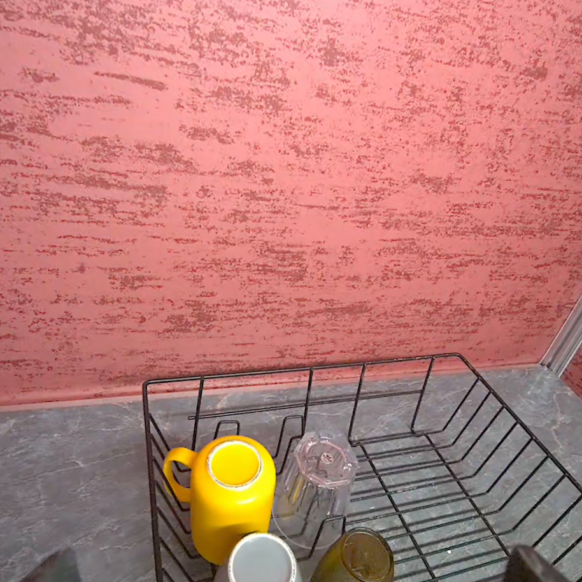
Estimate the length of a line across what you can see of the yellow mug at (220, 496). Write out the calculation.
True size ≈ 8.0 cm
Opposite edges: (191, 509), (275, 473)
Apparent size = sqrt((275 - 191)^2 + (509 - 473)^2) = 91 px
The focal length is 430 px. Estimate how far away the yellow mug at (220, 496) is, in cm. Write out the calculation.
Distance from the camera = focal length * true size / apparent size = 430 * 8.0 / 91 = 37.8 cm
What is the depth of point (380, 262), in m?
0.634
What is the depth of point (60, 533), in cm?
44.4
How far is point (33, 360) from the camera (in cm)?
55.7
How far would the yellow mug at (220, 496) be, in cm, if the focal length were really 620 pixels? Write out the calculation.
Distance from the camera = focal length * true size / apparent size = 620 * 8.0 / 91 = 54.5 cm
